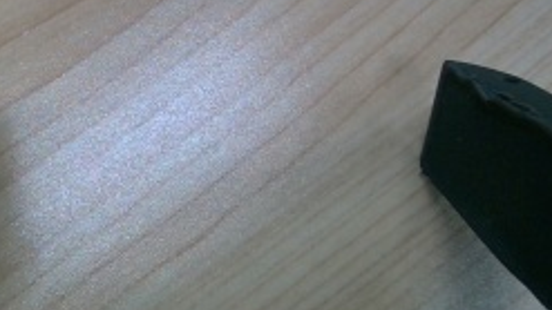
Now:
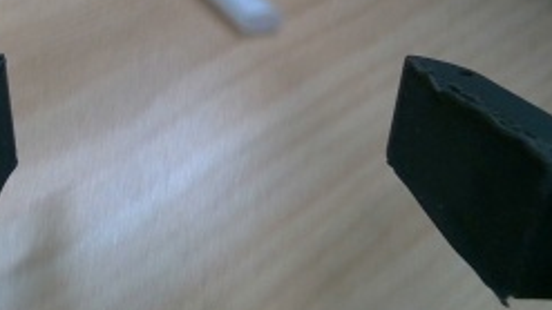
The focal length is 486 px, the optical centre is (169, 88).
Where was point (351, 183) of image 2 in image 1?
out of view
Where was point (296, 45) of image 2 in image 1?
out of view
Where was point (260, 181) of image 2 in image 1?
out of view
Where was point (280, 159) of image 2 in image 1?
out of view
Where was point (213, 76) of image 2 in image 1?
out of view
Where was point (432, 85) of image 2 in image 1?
on the gripper
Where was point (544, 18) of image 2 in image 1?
out of view
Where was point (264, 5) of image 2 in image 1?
out of view
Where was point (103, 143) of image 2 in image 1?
out of view
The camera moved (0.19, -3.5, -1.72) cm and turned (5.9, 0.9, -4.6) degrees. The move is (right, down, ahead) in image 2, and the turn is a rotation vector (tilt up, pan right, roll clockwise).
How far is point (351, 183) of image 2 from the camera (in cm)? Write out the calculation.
Match in image 1: out of view, so can't triangulate
Depth by eye ≈ 13.5 cm
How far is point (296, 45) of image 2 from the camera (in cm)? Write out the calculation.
Match in image 1: out of view, so can't triangulate
Depth by eye ≈ 15.7 cm
